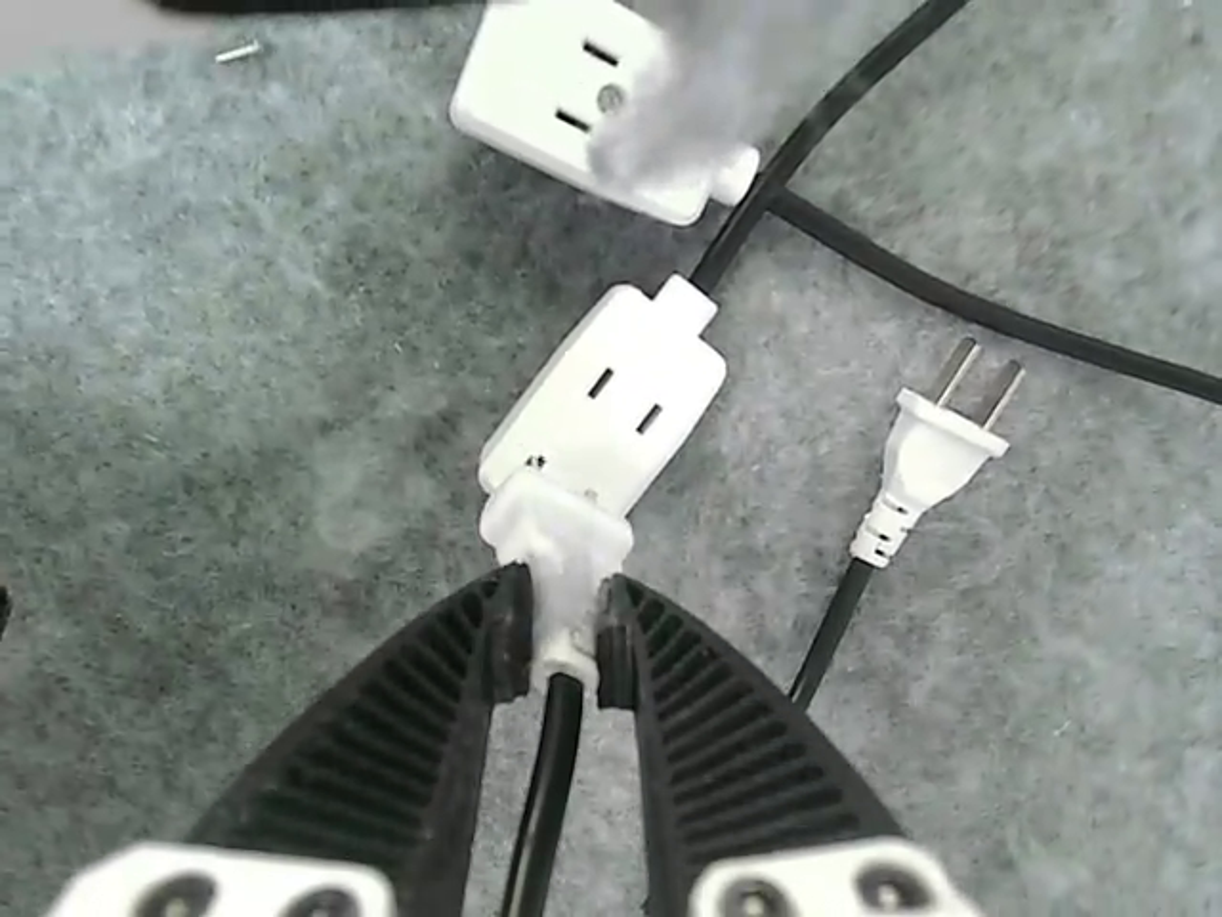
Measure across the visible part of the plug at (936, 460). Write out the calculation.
Actual size ≈ 2.0 cm
Opposite edges: (898, 420), (961, 486)
Size in the image = √((961 - 898)² + (486 - 420)²) = 91 px
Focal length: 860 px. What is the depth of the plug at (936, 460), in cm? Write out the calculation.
Depth = focal length × actual size / size in the image = 860 × 2.0 / 91 = 18.9 cm
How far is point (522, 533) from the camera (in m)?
0.147
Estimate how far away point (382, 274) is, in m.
0.177
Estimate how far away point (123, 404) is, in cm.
17.9
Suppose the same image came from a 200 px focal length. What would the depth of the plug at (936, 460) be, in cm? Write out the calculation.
Depth = focal length × actual size / size in the image = 200 × 2.0 / 91 = 4.4 cm
